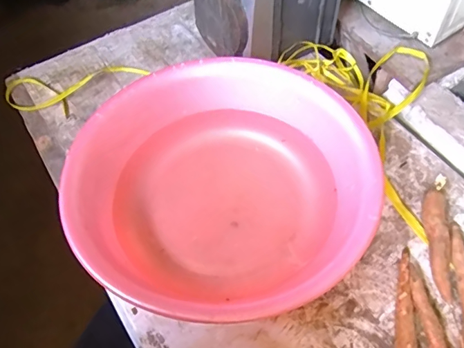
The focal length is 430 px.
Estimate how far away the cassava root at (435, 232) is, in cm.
61.6
